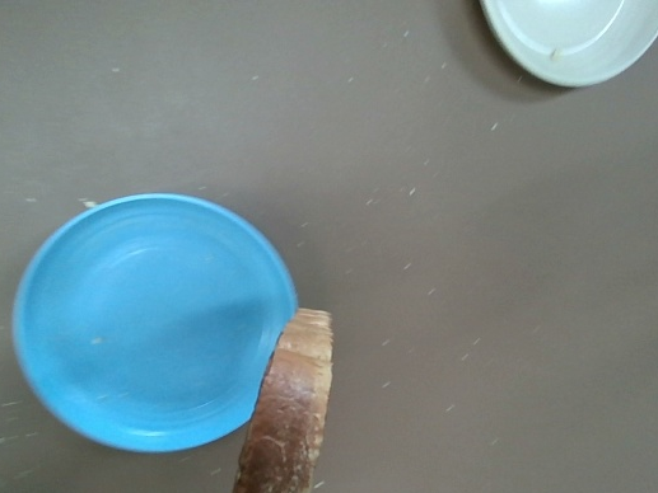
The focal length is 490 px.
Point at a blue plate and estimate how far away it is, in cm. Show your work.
Position in the image: (153, 308)
Edges: (97, 439), (199, 200)
Apparent size = sqrt((199 - 97)^2 + (439 - 200)^2) = 260 px
Physical size: about 19.5 cm
Distance from the camera = focal length * physical size / apparent size = 490 * 19.5 / 260 = 36.8 cm
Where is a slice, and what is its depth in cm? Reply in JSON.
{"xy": [287, 428], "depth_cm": 11.6}
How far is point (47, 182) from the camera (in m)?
0.340
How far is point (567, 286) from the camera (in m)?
0.490
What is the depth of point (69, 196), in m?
0.346
